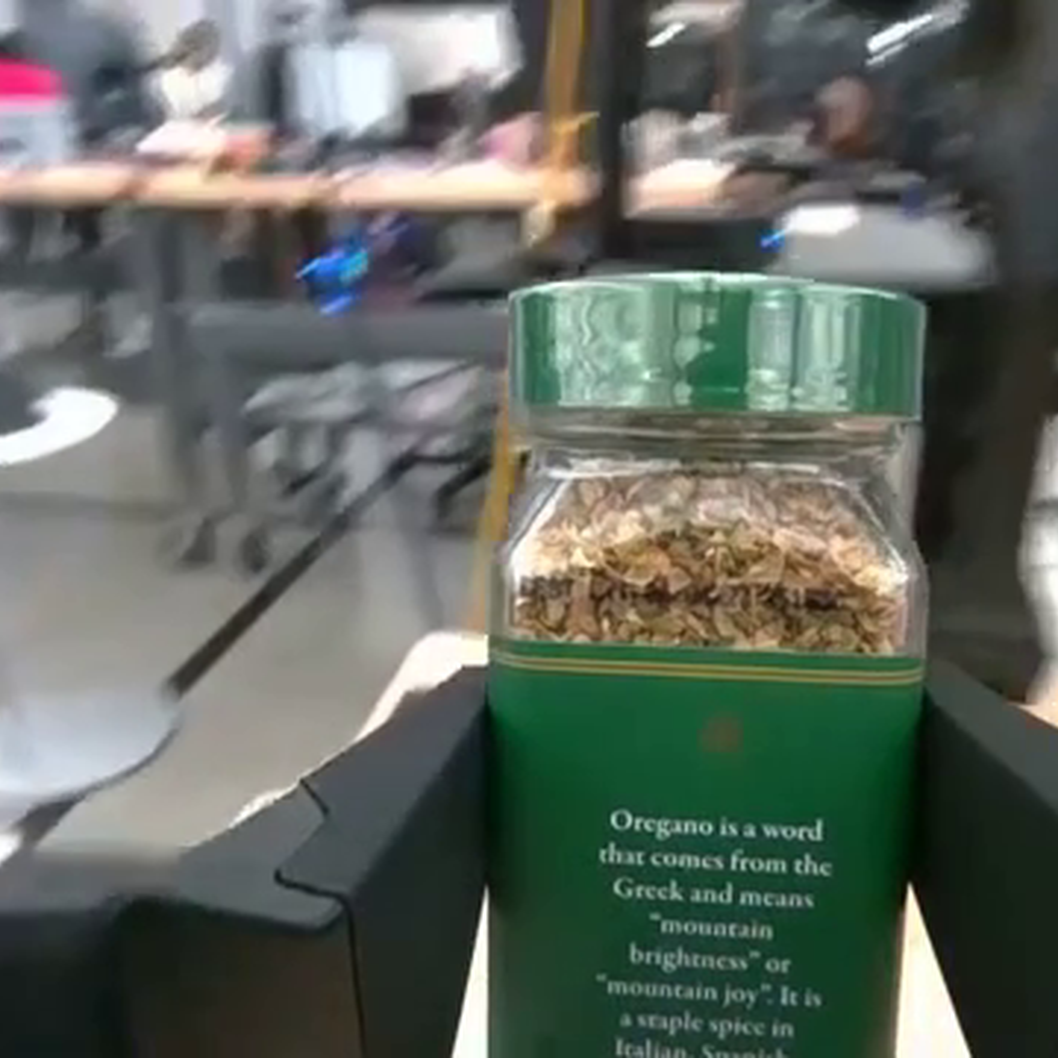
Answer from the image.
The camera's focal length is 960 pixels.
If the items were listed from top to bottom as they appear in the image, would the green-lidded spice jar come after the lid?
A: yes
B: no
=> A
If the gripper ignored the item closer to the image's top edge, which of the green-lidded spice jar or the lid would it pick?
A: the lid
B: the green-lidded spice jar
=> B
